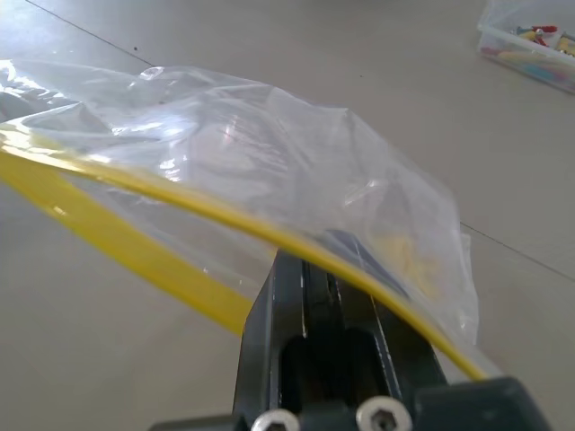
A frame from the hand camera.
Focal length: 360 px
Question: Looking at this photo, what's the depth of pixel [356, 291]?
Answer: Pixel [356, 291] lies at roughly 7.0 cm from the camera.

Question: Looking at this photo, what's the depth of pixel [307, 347]?
Answer: Pixel [307, 347] lies at roughly 6.2 cm from the camera.

Question: Looking at this photo, what's the depth of pixel [340, 295]?
Answer: Pixel [340, 295] lies at roughly 6.9 cm from the camera.

Question: Looking at this photo, what's the depth of pixel [561, 87]?
Answer: Pixel [561, 87] lies at roughly 30.5 cm from the camera.

Question: Looking at this photo, what's the depth of pixel [485, 30]?
Answer: Pixel [485, 30] lies at roughly 31.8 cm from the camera.

Question: Looking at this photo, what's the depth of pixel [433, 381]?
Answer: Pixel [433, 381] lies at roughly 5.6 cm from the camera.

Question: Estimate depth: pixel [346, 288].
Answer: Relative to the camera, pixel [346, 288] sits at a depth of 7.0 cm.

Question: Checking: how far is pixel [307, 347] from pixel [346, 288]?
Answer: The Euclidean distance from pixel [307, 347] to pixel [346, 288] measures 1.5 cm.

